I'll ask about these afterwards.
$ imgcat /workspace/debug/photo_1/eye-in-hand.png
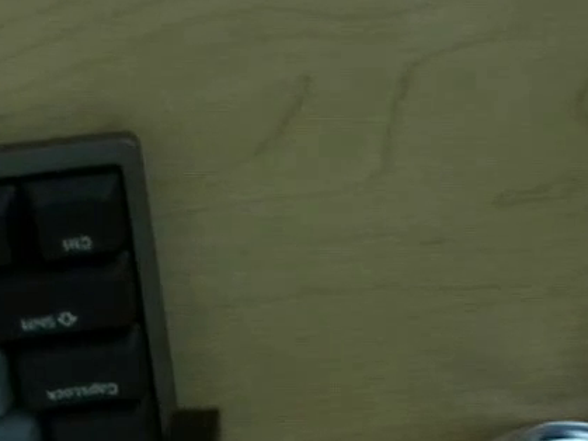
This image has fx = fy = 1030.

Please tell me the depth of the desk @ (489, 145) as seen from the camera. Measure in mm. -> 288 mm
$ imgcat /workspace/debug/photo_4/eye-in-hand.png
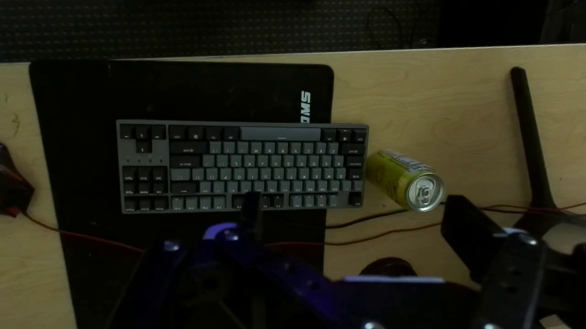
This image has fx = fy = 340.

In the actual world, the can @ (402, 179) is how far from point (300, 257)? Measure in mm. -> 229 mm
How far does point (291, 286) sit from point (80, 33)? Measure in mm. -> 1363 mm
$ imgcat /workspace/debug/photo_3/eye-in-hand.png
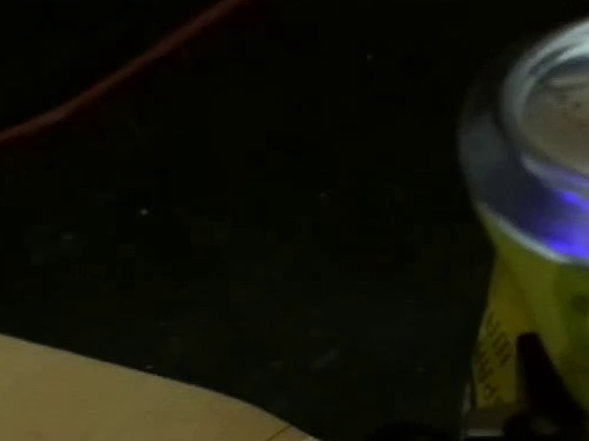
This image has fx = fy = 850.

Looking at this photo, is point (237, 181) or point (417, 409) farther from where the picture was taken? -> Point (417, 409)
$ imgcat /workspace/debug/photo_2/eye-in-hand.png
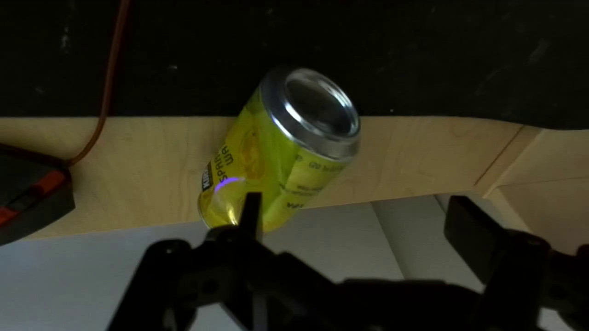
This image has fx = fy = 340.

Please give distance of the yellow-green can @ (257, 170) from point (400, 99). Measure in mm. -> 119 mm
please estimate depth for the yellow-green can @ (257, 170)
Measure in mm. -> 193 mm
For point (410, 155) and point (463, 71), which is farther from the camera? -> Point (410, 155)
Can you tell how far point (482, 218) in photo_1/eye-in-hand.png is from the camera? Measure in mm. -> 294 mm
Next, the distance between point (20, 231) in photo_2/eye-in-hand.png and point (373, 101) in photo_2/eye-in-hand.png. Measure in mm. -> 251 mm
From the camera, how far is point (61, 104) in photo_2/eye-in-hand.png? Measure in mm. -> 189 mm
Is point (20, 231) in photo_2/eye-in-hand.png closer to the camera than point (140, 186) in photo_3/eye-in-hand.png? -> Yes
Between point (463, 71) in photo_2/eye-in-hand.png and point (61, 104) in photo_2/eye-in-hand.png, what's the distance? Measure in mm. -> 254 mm
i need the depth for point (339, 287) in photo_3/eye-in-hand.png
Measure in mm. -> 476 mm
